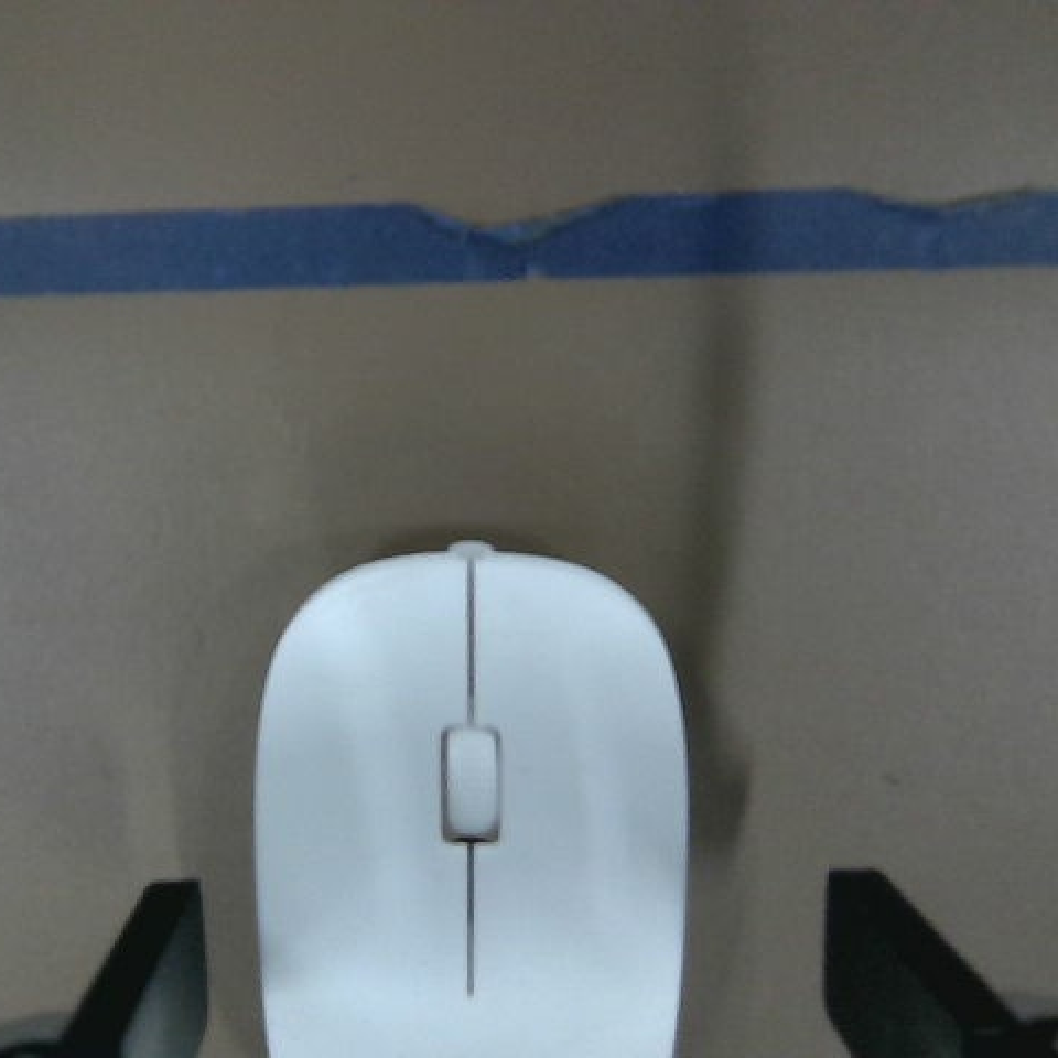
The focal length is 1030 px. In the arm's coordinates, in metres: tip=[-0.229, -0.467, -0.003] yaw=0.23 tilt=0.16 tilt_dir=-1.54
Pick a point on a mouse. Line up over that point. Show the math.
Mouse: at (474, 739)
Spot straight below the gripper: (507, 898)
Error right in the picture ≈ -0.005 m
Error up in the picture ≈ 0.034 m
Picture right, in the arm's axes = (cos(yaw), sin(yaw)) = (cos(0.23), sin(0.23)) = (0.974, 0.228)
Picture up, in the arm's axes = (-sin(yaw), cos(yaw)) = (-0.228, 0.974)
Move = error right × picture right + error up × picture up = -0.005 × (0.974, 0.228) + 0.034 × (-0.228, 0.974) = (-0.013, 0.032) m
New position = tip + move = (-0.229, -0.467) + (-0.013, 0.032) = (-0.242, -0.435) m
Distance to move = √((-0.013)² + 0.032²) = 0.035 m
Lined up to begin with (within 0.02 m)? 0.035 ≥ 0.02, so no
